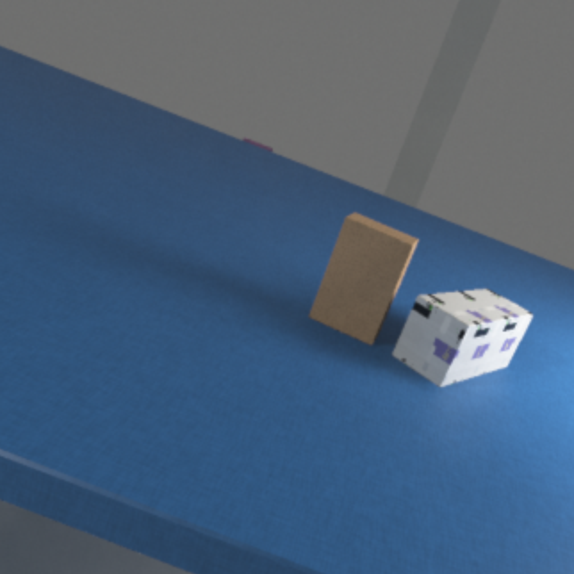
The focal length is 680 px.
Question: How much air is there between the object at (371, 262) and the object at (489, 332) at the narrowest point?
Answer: 2.1 cm

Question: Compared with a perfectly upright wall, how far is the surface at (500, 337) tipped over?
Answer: 0 degrees

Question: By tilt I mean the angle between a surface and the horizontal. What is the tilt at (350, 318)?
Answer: 90 degrees

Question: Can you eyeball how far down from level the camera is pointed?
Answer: 19 degrees

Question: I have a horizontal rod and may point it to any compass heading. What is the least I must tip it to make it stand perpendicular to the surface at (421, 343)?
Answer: 0 degrees

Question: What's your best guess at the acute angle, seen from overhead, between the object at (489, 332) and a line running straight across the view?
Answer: 45 degrees

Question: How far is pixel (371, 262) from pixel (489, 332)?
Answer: 12.3 cm

